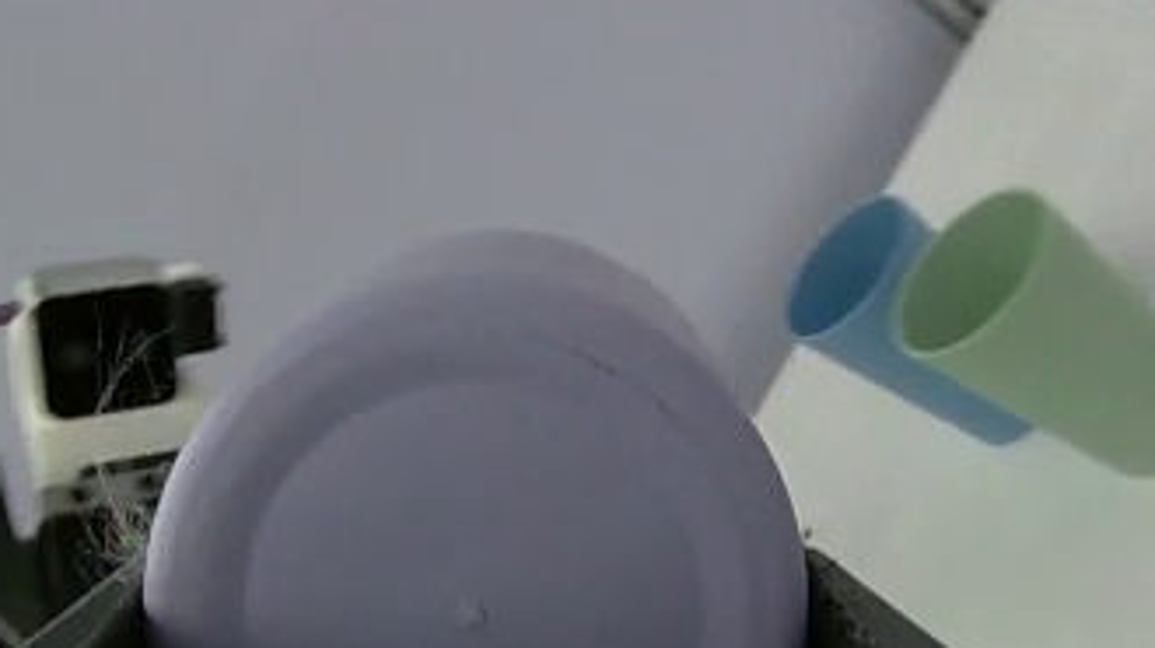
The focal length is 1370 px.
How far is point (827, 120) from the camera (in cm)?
101.5
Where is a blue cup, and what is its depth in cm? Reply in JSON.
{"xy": [848, 246], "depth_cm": 72.3}
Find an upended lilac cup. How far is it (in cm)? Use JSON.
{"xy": [477, 562], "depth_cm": 12.2}
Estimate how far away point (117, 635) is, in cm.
11.9
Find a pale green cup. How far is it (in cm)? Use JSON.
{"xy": [1013, 306], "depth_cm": 54.9}
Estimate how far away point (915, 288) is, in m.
0.627
